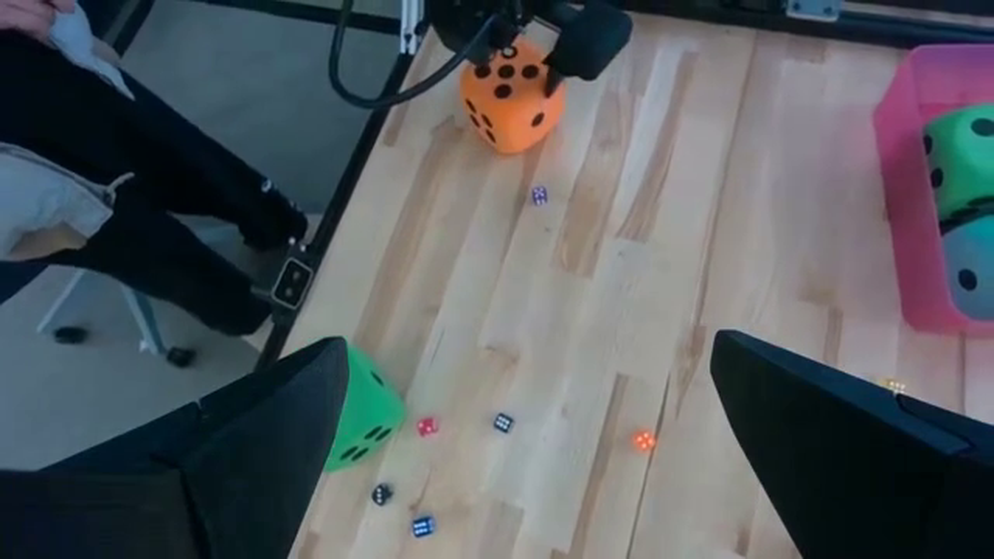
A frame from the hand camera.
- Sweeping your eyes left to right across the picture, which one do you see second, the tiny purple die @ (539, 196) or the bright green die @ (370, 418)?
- the tiny purple die
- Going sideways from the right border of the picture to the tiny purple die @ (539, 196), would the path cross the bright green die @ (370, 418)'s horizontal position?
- no
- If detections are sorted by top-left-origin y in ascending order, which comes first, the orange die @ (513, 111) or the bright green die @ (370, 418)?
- the orange die
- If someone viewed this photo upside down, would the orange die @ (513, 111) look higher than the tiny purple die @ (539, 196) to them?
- no
